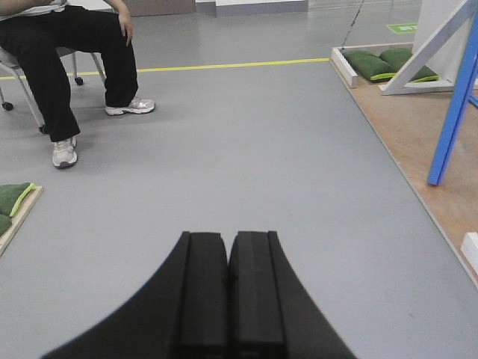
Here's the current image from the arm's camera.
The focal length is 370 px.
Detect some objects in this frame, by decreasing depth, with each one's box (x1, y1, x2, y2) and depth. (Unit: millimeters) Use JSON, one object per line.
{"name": "green sandbag", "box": [379, 49, 438, 82], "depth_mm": 2391}
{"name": "green sandbag", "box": [343, 50, 396, 82], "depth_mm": 2322}
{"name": "white support frame", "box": [379, 0, 478, 95], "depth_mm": 2108}
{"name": "brown wooden board", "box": [349, 78, 478, 283], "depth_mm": 1845}
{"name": "blue metal post", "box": [428, 13, 478, 185], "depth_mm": 1209}
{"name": "white block", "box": [461, 233, 478, 273], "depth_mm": 1142}

